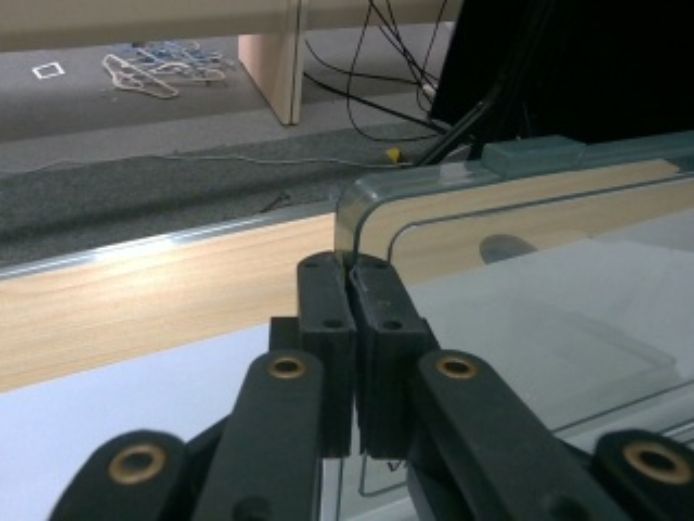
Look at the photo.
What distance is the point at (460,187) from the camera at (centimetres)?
12.7
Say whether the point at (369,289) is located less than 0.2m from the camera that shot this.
yes
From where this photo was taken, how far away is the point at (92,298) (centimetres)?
28.4
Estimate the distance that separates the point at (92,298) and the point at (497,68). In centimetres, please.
127.4
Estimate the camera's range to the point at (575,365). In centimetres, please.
20.5
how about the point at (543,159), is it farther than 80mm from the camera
yes
